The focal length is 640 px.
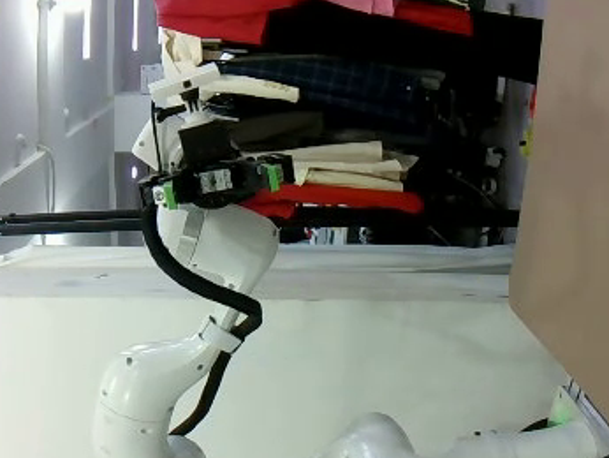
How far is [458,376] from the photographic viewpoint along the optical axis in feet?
6.698

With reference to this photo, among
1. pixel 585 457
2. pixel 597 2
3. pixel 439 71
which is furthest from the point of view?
pixel 439 71

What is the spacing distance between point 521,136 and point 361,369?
1515mm

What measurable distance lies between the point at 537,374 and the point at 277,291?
94.6 cm

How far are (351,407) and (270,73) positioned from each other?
1091 mm

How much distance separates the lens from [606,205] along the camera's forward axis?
71.4 centimetres

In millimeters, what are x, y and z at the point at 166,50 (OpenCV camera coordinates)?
(-421, -561, 1907)

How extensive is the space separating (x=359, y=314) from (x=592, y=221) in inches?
49.11

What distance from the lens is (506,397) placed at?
2.084m

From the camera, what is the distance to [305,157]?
201.4 cm

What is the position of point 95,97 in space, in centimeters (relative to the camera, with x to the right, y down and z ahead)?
(-190.8, -124.9, 565.0)

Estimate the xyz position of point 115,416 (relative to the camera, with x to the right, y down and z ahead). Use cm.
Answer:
(-25.1, 24.4, 79.5)

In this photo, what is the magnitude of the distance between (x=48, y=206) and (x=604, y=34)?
4.195 meters

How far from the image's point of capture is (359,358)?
199.1 centimetres

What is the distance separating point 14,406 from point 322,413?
1.063 m

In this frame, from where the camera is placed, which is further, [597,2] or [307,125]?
[307,125]

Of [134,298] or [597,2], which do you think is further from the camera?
[134,298]

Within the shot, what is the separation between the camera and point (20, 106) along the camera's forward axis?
3.739m

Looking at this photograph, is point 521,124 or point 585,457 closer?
point 585,457

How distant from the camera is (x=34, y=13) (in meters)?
3.910

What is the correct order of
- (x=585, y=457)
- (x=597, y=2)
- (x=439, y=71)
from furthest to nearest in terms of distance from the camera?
(x=439, y=71)
(x=585, y=457)
(x=597, y=2)

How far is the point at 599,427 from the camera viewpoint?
898 mm

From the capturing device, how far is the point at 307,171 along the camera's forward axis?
203.1cm
